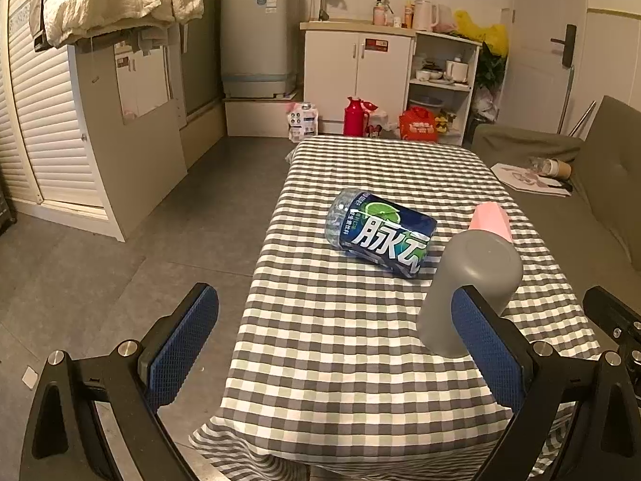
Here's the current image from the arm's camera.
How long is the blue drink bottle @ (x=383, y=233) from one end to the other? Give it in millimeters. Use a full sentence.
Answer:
The longest visible dimension of the blue drink bottle @ (x=383, y=233) is 110 millimeters.
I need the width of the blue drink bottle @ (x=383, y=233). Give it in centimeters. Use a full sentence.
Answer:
A gripper closing on the blue drink bottle @ (x=383, y=233) needs an opening of about 6.6 centimeters.
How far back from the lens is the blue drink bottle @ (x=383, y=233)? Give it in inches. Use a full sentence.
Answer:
In camera coordinates, the blue drink bottle @ (x=383, y=233) has a depth of 11.4 inches.
